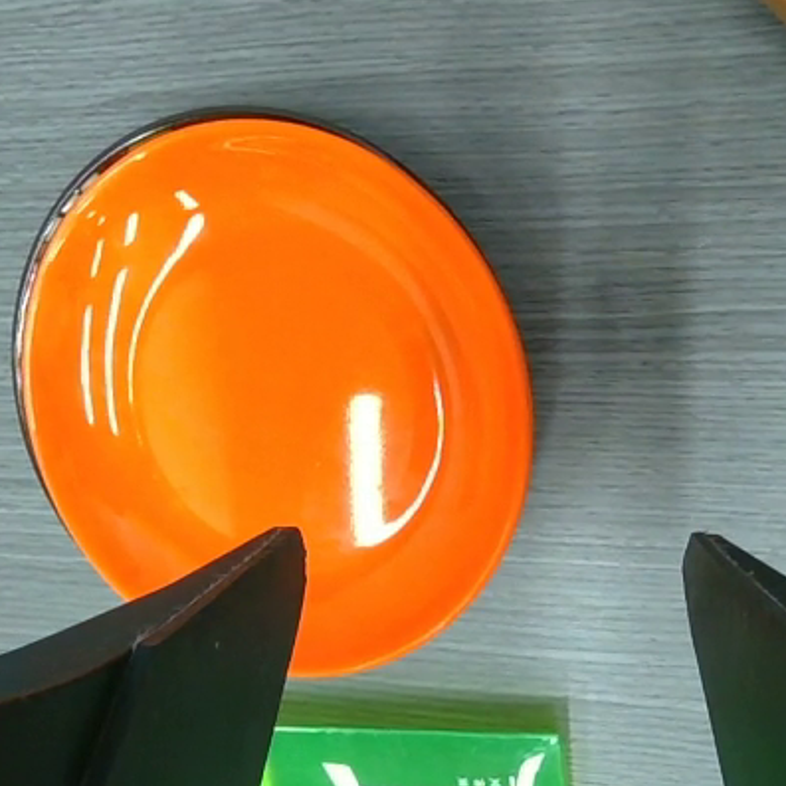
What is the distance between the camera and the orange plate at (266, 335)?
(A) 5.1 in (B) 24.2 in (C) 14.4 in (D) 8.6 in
D
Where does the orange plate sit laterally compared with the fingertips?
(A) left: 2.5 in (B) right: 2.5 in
A
